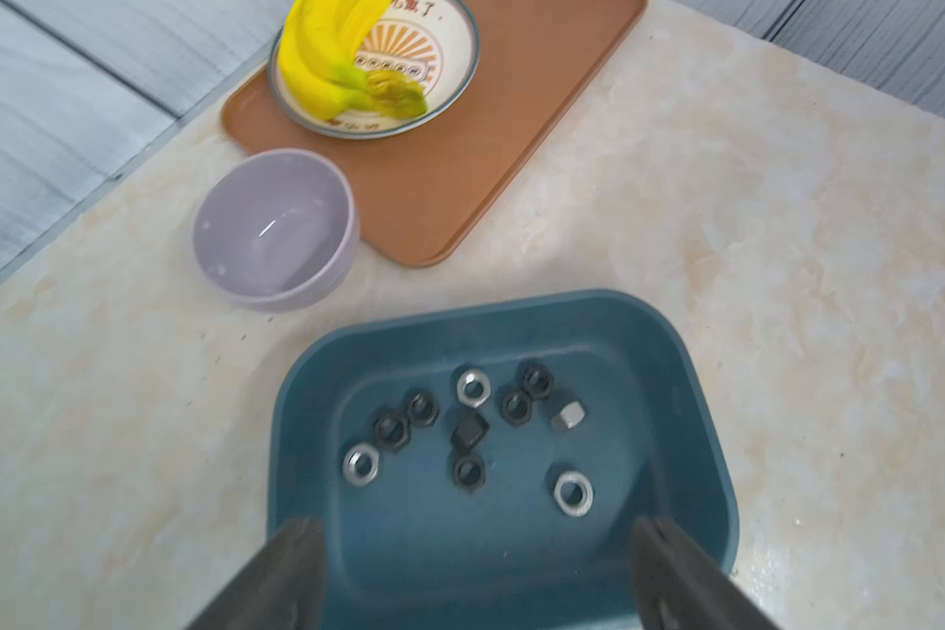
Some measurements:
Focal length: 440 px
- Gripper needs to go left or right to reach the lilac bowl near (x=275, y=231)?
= left
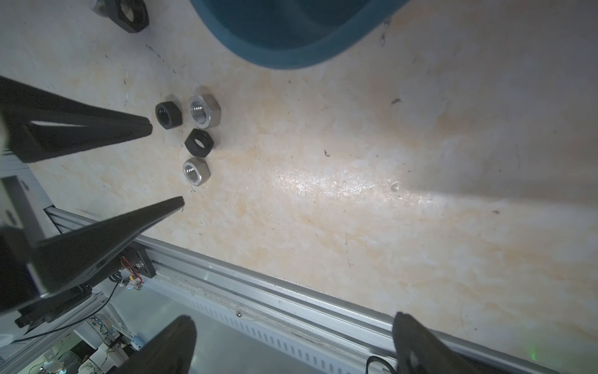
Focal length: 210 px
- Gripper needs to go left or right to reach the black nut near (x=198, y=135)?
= left
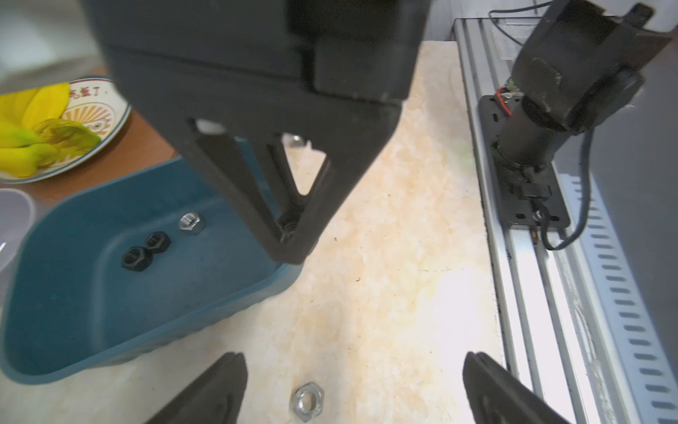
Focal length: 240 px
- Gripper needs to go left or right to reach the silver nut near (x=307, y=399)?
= left
